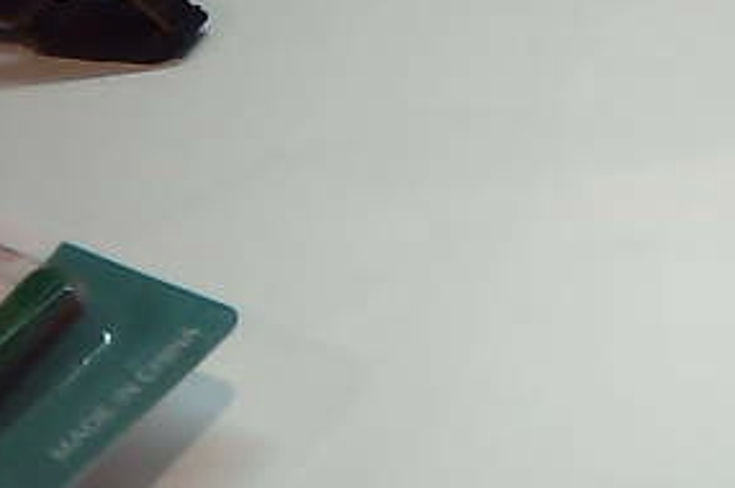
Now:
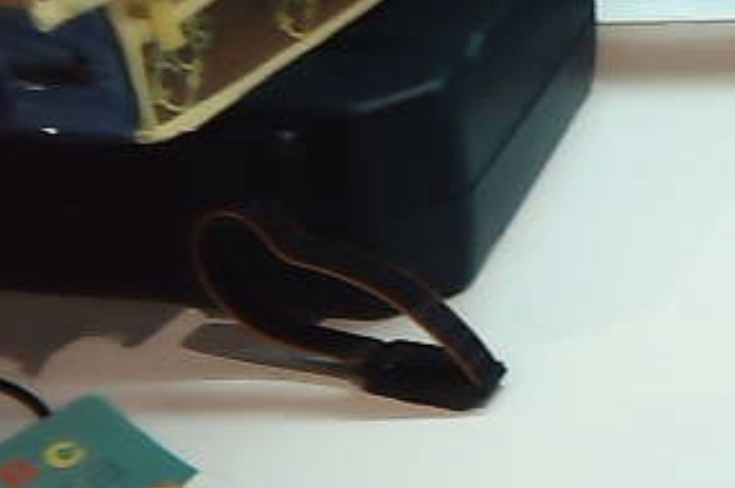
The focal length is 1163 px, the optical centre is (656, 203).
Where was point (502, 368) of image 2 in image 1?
[201, 14]
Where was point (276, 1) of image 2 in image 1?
out of view
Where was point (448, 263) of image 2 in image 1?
out of view
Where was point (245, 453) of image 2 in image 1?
out of view
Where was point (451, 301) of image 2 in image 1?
out of view
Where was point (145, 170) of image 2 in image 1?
out of view
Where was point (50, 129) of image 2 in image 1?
out of view
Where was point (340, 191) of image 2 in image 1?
out of view
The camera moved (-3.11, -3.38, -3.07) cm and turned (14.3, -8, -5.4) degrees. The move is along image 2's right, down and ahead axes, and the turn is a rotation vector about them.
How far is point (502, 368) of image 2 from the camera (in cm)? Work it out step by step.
In image 1: (201, 14)
Lens distortion: small
Corrected for the turn = (201, 14) rotated by (-14.3, 8, 5.4) degrees = (390, 276)
Parallax in x = 390 - 502 = -112 px
Pixels from centre = 390 - 656 = -266 px
Depth = (focal length * move right - pixels from centre * move ahead) / parallax = (1163 * (-3.11) - (-266) * (-3.07)) / (-112) = (-3616.93 - 816.62) / (-112) = -4433.55 / (-112) = 39.6 cm
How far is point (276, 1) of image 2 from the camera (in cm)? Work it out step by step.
In image 1: out of view, so can't triangulate
Depth by eye: about 42.7 cm
